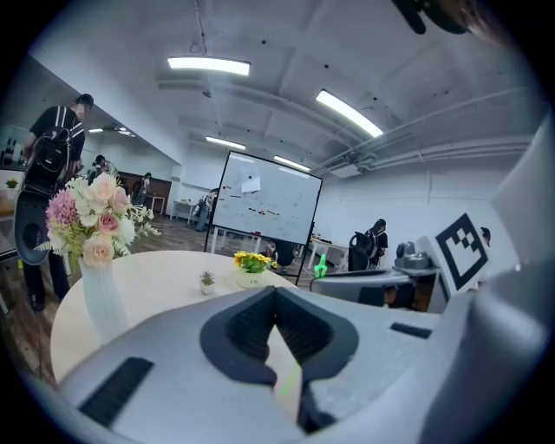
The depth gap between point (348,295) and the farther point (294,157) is 3.85 metres.
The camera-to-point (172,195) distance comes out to 3.87 metres.
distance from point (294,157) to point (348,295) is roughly 4.44 metres
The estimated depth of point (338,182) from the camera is 4.10 metres.
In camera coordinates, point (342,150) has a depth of 3.26 metres.
